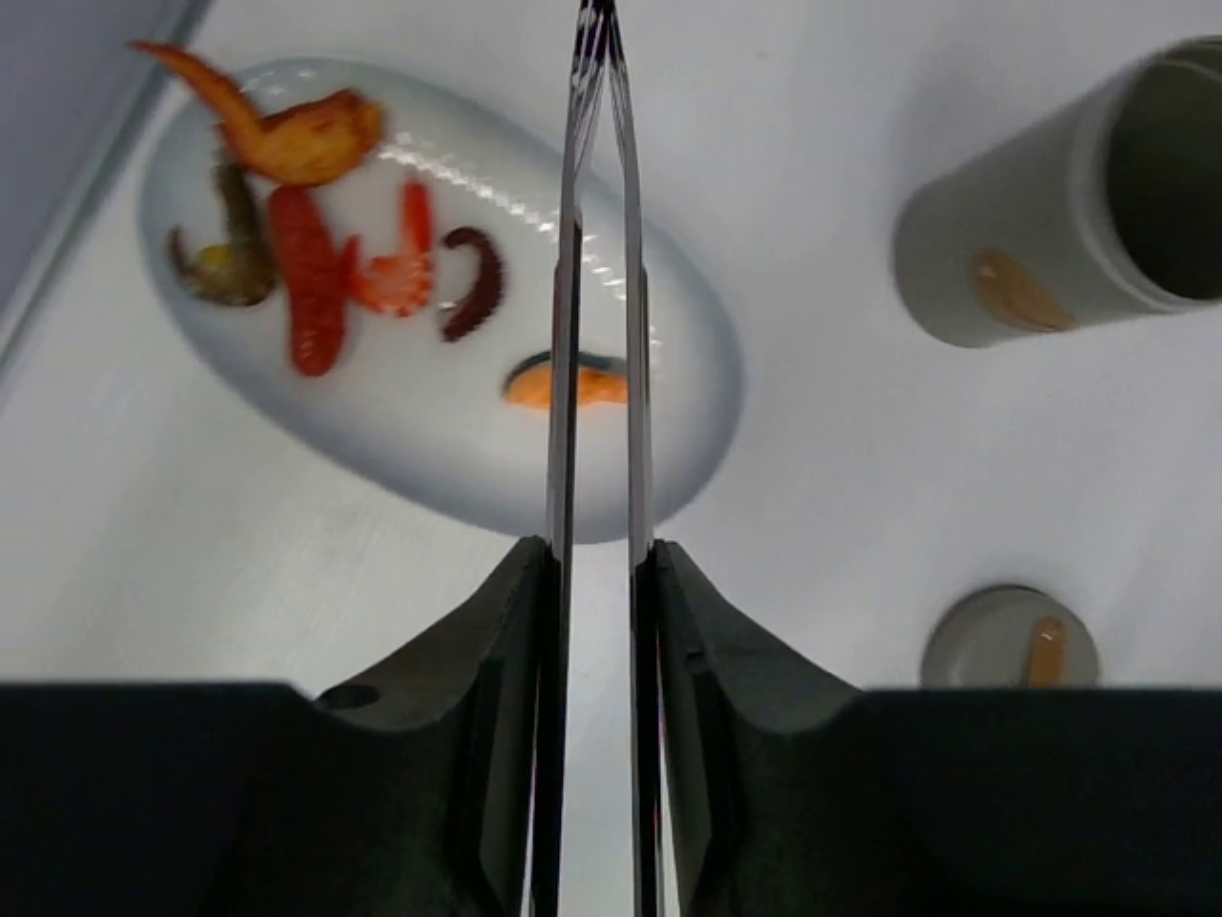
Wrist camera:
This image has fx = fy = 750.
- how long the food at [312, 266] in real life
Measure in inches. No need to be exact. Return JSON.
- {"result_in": 4}
